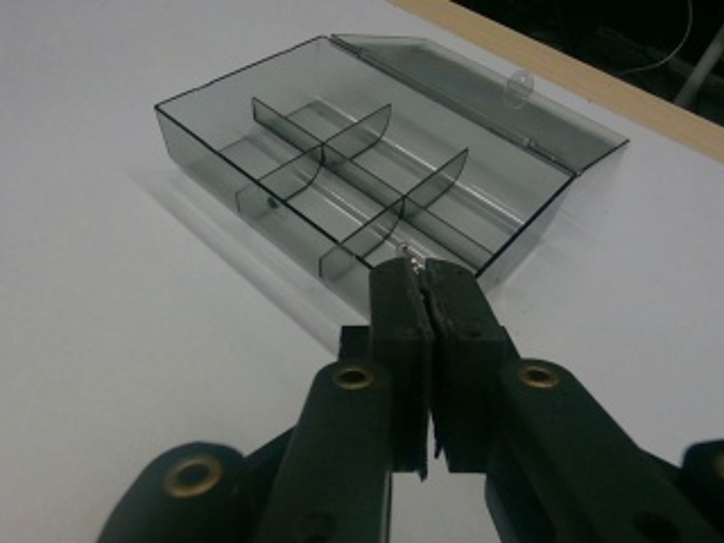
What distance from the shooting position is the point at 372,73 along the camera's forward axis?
30.7cm

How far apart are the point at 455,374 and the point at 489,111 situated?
318 mm

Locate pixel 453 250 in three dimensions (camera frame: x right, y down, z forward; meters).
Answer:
(0.049, -0.012, 0.263)

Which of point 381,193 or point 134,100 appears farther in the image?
point 134,100

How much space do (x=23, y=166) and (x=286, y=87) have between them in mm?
159

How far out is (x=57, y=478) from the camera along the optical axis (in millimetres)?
181

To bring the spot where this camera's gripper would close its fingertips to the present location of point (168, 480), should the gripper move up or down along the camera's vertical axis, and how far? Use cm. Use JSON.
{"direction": "down", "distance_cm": 1.8}

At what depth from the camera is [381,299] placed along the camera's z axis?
0.090 meters

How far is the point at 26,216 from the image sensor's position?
0.850 ft

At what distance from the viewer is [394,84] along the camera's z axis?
0.300m

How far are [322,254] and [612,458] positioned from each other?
17.3cm

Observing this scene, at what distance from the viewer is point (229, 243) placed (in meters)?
0.258

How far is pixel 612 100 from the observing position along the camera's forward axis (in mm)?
413

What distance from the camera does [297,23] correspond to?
416 mm

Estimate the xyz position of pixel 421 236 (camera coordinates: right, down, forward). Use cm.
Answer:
(3.3, -1.9, 26.7)

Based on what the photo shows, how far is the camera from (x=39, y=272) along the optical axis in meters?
0.237

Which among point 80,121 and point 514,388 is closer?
point 514,388

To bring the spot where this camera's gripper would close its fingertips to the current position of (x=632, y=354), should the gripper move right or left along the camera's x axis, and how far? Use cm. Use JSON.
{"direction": "right", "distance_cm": 11.9}

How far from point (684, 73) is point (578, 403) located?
1.976 metres

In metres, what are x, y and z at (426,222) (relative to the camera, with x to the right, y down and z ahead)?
(0.036, -0.027, 0.273)

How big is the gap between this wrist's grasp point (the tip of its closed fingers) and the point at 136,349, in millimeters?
154

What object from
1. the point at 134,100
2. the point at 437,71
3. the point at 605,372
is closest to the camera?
the point at 605,372

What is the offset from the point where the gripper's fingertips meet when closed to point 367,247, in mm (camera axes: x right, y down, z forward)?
(-9, -19, 143)

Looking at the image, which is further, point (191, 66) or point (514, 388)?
point (191, 66)

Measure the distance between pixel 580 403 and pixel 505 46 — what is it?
456 millimetres

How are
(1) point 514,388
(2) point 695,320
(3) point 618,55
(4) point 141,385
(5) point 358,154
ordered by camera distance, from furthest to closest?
(3) point 618,55 > (5) point 358,154 > (2) point 695,320 > (4) point 141,385 > (1) point 514,388

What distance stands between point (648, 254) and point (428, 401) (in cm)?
25.0
